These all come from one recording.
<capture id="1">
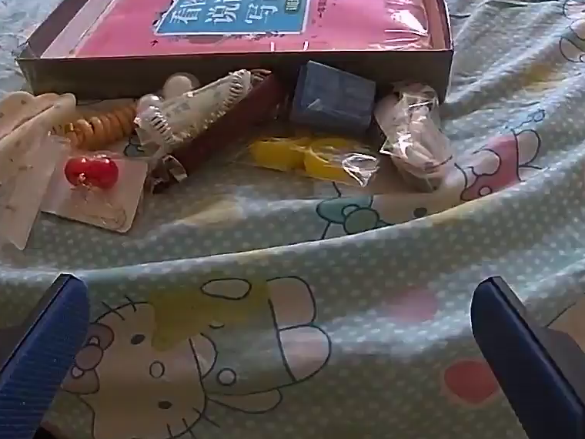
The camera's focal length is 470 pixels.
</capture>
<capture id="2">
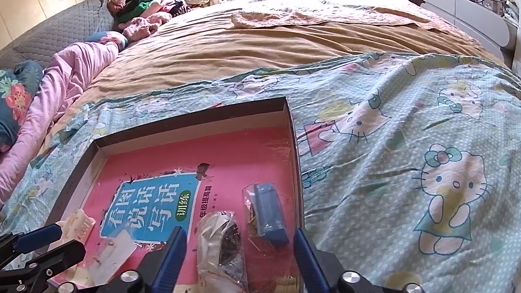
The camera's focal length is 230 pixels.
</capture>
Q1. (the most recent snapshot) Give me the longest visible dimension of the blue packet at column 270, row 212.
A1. 1.8 inches or so.

